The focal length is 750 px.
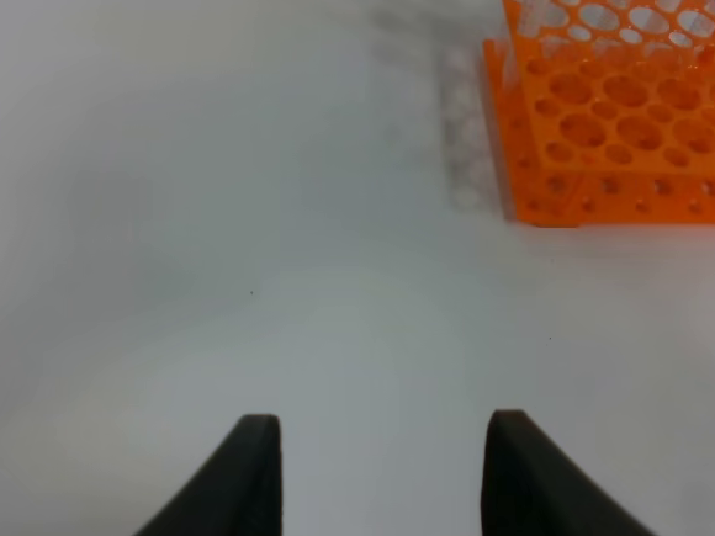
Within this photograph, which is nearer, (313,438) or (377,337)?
(313,438)

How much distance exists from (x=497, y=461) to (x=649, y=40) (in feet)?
1.61

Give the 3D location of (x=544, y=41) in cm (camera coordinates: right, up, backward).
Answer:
(12.2, 14.8, -49.4)

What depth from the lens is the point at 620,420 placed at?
405mm

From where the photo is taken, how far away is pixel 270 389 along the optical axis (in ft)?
1.28

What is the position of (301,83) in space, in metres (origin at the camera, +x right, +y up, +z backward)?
(-0.039, 0.129, -0.526)

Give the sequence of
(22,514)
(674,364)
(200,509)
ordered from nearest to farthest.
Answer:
(200,509) → (22,514) → (674,364)

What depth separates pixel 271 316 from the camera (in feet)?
1.36

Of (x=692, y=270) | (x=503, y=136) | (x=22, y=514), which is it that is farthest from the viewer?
(x=503, y=136)

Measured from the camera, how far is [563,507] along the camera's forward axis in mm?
91

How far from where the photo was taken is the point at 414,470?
375 millimetres

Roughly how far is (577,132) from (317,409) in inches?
8.94

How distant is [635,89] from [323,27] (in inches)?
8.97

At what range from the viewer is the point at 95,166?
461 millimetres

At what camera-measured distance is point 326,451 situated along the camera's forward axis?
375 mm

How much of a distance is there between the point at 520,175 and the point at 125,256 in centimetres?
24.7

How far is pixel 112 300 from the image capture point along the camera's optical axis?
0.41 m

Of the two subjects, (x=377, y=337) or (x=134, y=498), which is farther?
(x=377, y=337)

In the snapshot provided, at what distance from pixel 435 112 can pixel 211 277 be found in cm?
20.5

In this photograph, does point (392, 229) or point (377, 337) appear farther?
point (392, 229)

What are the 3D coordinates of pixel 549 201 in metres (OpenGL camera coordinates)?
(0.118, 0.041, -0.461)

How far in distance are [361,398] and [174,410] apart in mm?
96

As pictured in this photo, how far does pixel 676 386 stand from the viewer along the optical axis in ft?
1.38
